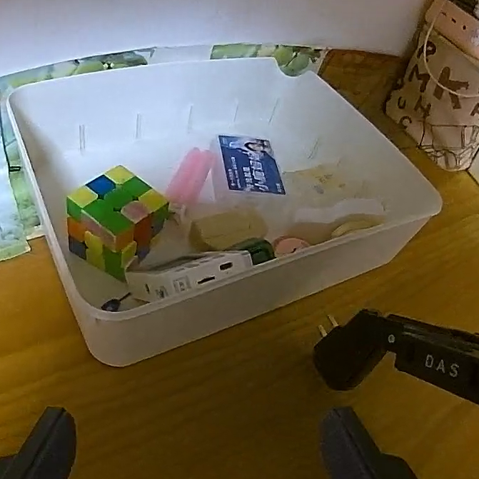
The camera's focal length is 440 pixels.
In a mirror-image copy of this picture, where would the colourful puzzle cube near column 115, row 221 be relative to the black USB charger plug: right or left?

Right.

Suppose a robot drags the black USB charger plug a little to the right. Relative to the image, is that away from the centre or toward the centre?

Away from the centre.

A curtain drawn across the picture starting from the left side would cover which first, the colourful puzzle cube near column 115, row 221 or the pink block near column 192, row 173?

The colourful puzzle cube.

